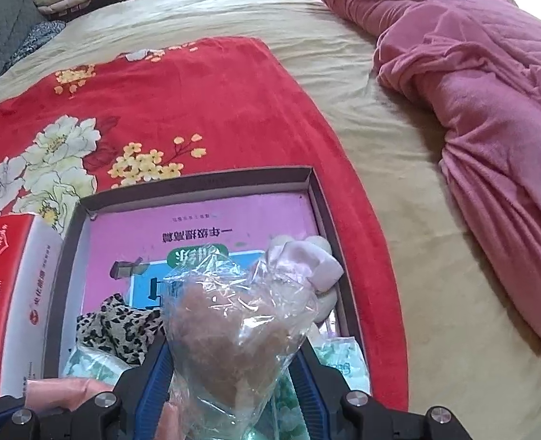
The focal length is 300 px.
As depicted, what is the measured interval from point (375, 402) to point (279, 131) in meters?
0.31

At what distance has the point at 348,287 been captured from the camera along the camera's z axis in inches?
7.63

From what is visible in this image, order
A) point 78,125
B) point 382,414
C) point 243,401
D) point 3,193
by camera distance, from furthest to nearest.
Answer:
point 78,125, point 3,193, point 243,401, point 382,414

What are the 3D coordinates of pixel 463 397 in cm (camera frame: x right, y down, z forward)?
(16.9, 13.6, 17.3)

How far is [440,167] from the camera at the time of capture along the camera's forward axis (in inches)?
12.94

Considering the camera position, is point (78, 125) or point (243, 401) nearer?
point (243, 401)

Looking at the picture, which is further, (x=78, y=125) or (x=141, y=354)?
(x=78, y=125)

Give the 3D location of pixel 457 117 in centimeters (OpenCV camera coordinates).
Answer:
(22.0, -12.8, 27.9)

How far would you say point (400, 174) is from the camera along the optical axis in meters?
0.32

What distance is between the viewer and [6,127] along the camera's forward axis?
0.40 meters

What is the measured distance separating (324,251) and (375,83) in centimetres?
41.5

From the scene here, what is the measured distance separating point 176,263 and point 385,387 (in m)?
0.19

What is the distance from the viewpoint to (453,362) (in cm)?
19.2

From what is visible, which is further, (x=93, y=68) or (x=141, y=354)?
(x=93, y=68)

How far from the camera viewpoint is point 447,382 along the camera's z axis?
18.2 cm

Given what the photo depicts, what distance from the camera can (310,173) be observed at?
26.1 centimetres

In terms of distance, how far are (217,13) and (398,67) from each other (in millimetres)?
683

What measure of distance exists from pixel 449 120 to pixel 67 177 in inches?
18.91

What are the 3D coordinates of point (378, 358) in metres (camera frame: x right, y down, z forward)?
(0.080, 0.094, 0.183)

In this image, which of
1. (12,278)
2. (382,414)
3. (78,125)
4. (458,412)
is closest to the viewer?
(382,414)

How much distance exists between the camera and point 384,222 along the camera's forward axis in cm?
26.8

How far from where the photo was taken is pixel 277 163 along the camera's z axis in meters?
0.31

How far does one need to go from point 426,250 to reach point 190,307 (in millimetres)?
237
